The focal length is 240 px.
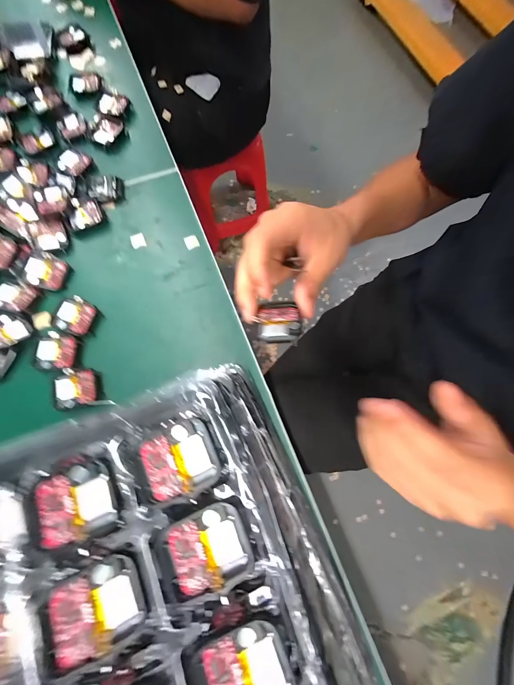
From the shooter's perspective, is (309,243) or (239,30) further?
(239,30)

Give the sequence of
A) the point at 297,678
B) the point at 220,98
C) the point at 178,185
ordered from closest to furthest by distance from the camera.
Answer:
the point at 297,678 < the point at 178,185 < the point at 220,98

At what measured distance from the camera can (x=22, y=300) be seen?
0.871 ft

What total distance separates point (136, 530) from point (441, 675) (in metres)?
1.278

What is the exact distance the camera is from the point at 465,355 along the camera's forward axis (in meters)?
0.325

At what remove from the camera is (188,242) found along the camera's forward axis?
30.0 cm

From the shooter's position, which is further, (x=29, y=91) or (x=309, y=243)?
(x=29, y=91)

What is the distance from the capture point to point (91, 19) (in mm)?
401

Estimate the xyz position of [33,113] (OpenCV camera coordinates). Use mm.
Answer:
(-294, -302, 322)

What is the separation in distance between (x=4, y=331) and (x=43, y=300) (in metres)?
0.046

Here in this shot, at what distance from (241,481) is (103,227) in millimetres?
325

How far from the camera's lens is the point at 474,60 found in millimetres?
230

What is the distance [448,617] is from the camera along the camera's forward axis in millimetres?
787

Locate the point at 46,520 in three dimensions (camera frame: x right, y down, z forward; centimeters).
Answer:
(-10.7, 9.1, 12.4)

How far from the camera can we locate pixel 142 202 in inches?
12.19

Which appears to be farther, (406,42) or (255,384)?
(406,42)

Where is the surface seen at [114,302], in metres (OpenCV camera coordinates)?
(-0.162, -0.046, 0.279)

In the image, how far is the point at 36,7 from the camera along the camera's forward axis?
40.4cm

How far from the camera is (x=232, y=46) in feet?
1.589

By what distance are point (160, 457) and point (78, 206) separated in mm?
324

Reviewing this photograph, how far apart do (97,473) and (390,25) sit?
9.441 ft

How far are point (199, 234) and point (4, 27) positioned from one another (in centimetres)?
50.0

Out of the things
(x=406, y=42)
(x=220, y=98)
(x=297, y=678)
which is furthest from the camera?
(x=406, y=42)
